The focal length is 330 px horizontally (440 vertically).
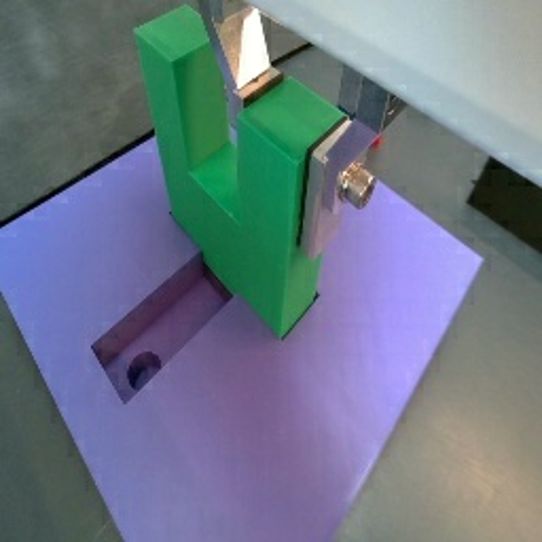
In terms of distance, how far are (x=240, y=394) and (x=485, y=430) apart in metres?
0.170

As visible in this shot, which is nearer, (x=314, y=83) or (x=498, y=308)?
(x=498, y=308)

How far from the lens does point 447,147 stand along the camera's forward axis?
376 mm

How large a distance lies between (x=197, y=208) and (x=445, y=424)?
19.1 cm

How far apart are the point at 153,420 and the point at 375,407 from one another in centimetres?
10.9

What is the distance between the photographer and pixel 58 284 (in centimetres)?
19.2

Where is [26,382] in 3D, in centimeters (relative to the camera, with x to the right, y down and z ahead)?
(-15.7, 5.4, 21.7)

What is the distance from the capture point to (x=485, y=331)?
10.05 inches

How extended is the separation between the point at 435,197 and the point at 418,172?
3.1 cm

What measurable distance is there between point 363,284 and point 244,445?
0.101 meters

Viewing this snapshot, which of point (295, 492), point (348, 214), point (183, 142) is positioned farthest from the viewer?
point (348, 214)

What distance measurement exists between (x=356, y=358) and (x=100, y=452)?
5.11 inches

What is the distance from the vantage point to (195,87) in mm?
157

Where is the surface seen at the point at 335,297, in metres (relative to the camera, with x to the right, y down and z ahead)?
(0.042, 0.011, 0.197)

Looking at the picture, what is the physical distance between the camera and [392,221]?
231 mm

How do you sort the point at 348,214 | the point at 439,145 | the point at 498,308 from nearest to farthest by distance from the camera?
1. the point at 348,214
2. the point at 498,308
3. the point at 439,145

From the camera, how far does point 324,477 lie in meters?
0.148

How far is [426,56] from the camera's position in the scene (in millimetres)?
63

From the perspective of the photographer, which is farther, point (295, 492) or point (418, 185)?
point (418, 185)

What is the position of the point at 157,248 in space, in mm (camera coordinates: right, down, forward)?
(-67, -12, 209)

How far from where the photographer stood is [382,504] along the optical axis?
0.192 m

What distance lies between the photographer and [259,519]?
0.456ft

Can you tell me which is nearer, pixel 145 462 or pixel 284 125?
pixel 284 125
